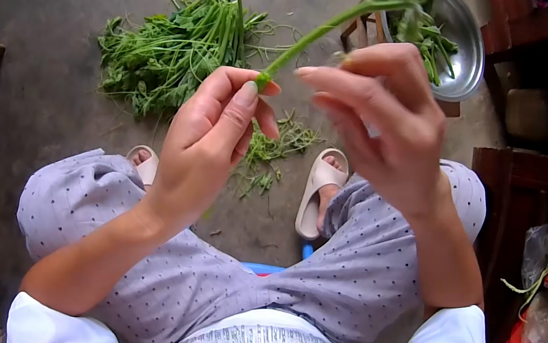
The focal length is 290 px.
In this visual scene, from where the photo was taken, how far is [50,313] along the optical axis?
0.199 m

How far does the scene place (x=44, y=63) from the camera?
662 mm

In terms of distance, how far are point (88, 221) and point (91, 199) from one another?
0.099ft

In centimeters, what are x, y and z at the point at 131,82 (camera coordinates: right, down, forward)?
(-37.7, -23.9, 69.2)

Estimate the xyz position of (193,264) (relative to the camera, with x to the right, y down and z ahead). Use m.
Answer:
(-0.129, 0.155, 0.453)

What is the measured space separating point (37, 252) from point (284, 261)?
2.278 ft

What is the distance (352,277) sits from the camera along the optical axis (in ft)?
1.276

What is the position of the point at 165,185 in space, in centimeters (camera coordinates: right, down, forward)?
(-7.1, 1.0, 18.2)

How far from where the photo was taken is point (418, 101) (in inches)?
5.97

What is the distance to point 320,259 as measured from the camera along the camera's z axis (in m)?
0.445

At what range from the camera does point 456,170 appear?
12.84 inches

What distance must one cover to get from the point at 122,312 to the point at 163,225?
0.230 metres

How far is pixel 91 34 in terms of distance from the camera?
67.3 cm

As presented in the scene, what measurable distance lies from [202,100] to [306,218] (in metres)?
0.615

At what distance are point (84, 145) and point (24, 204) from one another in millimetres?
559

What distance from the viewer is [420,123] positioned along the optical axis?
0.149 metres

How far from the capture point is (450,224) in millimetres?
215
